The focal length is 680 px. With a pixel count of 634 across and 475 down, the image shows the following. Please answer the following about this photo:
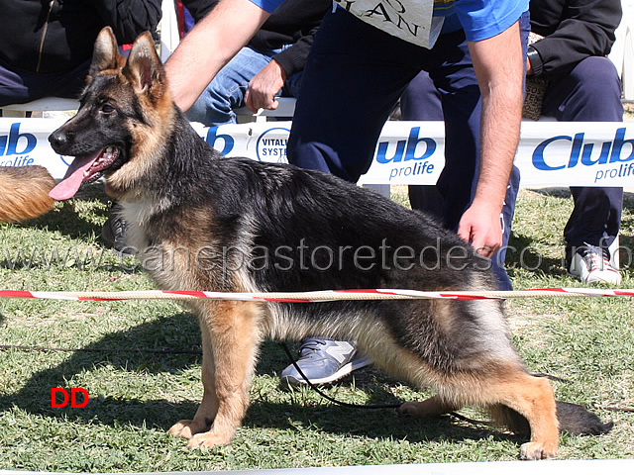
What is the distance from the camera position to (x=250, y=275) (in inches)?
113

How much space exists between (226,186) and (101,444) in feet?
3.98

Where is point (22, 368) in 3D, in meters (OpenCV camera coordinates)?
(-1.52, 0.68, 3.54)

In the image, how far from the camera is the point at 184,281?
281cm

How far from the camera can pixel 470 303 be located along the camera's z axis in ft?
9.09

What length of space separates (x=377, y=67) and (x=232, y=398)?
5.77 feet

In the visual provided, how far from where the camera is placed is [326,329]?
2938mm

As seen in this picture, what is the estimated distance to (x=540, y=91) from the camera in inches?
218

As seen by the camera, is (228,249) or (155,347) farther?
(155,347)

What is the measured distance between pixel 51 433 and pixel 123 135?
1.32 metres

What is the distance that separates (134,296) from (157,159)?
82 cm

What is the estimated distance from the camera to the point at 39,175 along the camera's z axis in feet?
10.6

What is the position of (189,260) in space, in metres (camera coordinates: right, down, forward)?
(-0.52, 0.10, 2.81)

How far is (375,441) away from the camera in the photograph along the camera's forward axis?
297 cm

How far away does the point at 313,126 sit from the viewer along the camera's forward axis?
11.3ft

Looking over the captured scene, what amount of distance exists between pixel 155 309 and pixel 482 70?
101 inches

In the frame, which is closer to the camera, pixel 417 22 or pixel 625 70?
pixel 417 22

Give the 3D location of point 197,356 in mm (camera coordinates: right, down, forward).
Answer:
(-668, 668, 3828)

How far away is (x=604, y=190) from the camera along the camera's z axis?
516 cm

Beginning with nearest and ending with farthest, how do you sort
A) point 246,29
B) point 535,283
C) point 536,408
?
point 536,408 < point 246,29 < point 535,283

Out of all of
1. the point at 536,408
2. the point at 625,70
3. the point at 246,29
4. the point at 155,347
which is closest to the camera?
the point at 536,408

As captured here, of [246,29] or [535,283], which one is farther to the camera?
[535,283]

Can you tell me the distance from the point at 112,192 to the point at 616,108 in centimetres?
399
